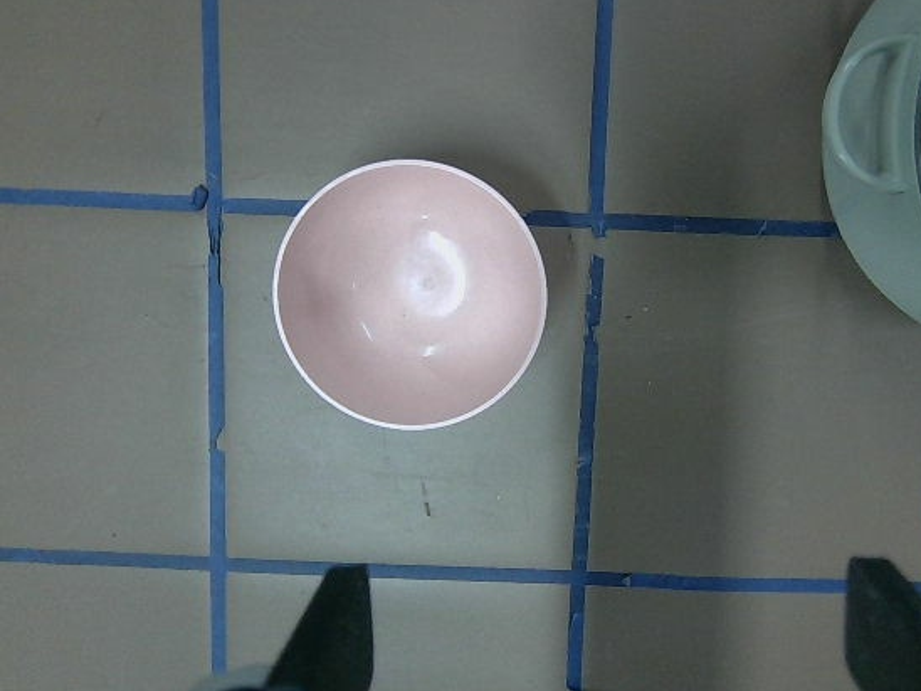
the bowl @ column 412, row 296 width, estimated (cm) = 15.0
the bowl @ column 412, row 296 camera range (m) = 0.488
